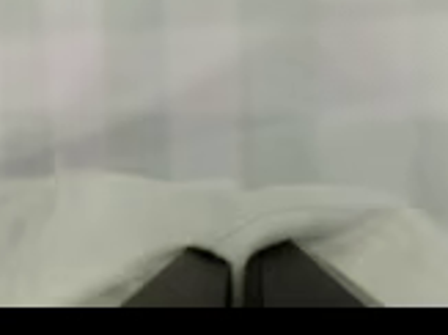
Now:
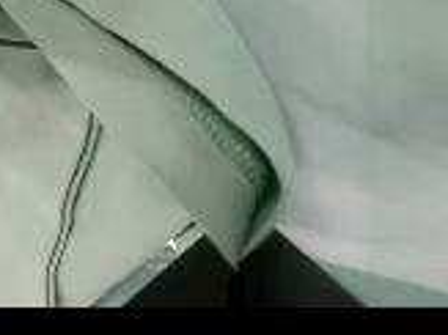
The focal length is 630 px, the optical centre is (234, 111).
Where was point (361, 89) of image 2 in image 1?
out of view
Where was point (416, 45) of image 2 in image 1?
out of view
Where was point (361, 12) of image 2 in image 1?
out of view
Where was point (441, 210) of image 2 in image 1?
out of view
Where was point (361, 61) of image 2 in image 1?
out of view
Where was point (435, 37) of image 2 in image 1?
out of view
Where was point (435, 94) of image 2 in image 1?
out of view
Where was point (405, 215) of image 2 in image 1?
out of view
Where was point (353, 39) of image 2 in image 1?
out of view
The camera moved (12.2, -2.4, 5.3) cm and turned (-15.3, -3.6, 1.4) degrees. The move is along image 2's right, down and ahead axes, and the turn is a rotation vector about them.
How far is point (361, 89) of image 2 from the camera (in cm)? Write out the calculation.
Match in image 1: out of view, so can't triangulate
Depth by eye ≈ 15.5 cm
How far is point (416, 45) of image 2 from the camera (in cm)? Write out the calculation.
Match in image 1: out of view, so can't triangulate
Depth by eye ≈ 14.4 cm
